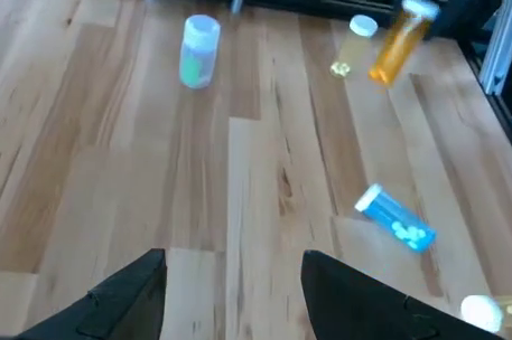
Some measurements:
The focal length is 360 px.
> Pushing the yellowish bottle at column 364, row 26 in a straight line until it touches the pale blue bottle at column 202, row 28: which way does the yellowish bottle at column 364, row 26 travel in the camera's view, right or left?
Left.
> Which side of the yellowish bottle at column 364, row 26 would you tap to send it toward the middle of the picture, right or left?
Right.
